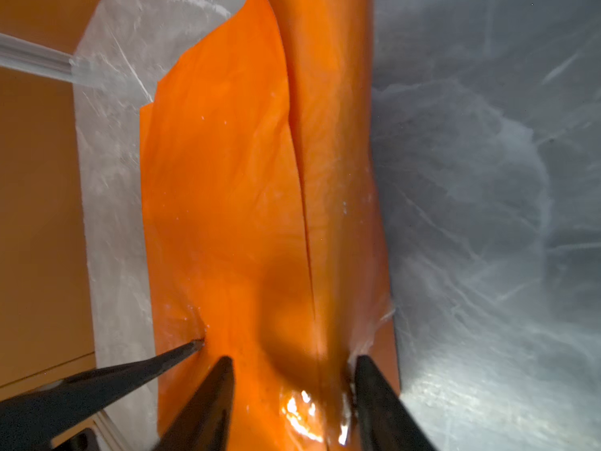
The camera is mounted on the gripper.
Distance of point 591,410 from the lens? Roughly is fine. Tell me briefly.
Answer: Point 591,410 sits 109 mm from the camera.
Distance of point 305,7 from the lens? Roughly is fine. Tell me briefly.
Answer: Point 305,7 sits 91 mm from the camera.
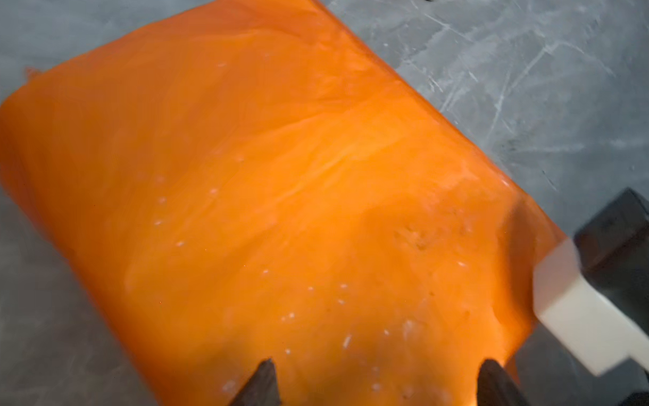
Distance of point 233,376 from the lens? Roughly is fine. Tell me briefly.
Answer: Point 233,376 sits 117 mm from the camera.
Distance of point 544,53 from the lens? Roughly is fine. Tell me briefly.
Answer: Point 544,53 sits 286 mm from the camera.
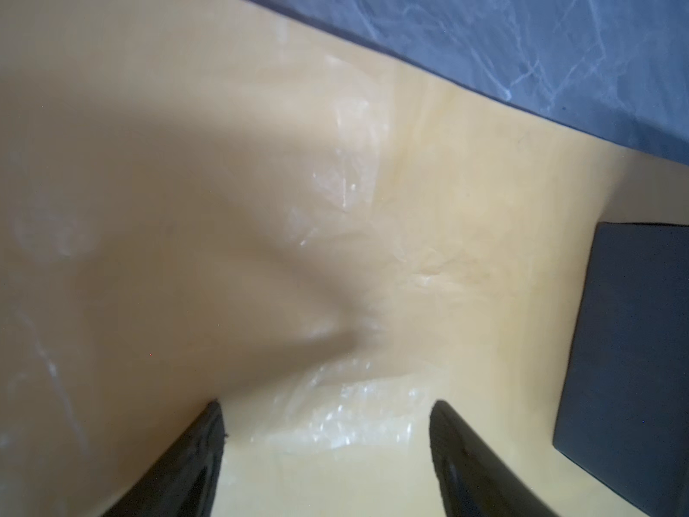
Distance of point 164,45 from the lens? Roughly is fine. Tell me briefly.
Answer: Point 164,45 sits 74 mm from the camera.
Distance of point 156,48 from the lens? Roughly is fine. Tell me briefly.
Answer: Point 156,48 sits 74 mm from the camera.
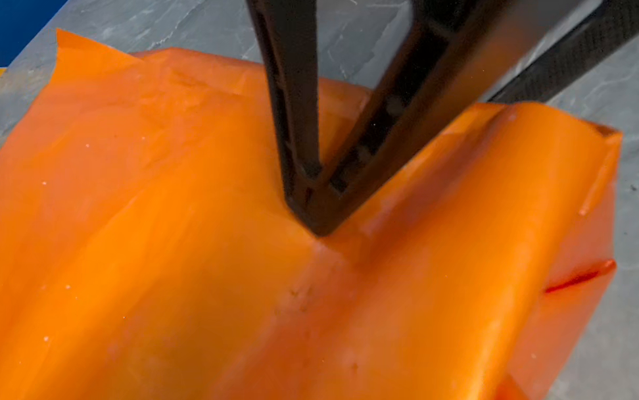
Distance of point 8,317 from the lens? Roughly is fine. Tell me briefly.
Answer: Point 8,317 sits 172 mm from the camera.
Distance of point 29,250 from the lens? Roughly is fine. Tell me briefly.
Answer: Point 29,250 sits 186 mm from the camera.
